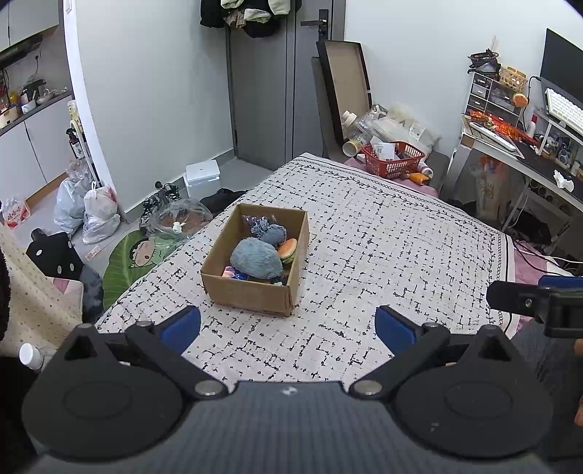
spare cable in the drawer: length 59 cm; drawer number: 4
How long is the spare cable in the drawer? 59 cm
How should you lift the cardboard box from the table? Grip it by opposite sides and keep it level so that nothing inside tips out of the open top.
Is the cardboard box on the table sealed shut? No, its top is open.
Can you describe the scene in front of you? I'm looking down at a table with a black-and-white speckled cover in a cluttered room. An open cardboard box holding soft-looking grey items sits on it, and a red basket is near the far end. Plastic bags lie on the floor to the left, and a desk with a monitor and keyboard is on the right.
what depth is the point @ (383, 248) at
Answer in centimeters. approx. 59.0 cm
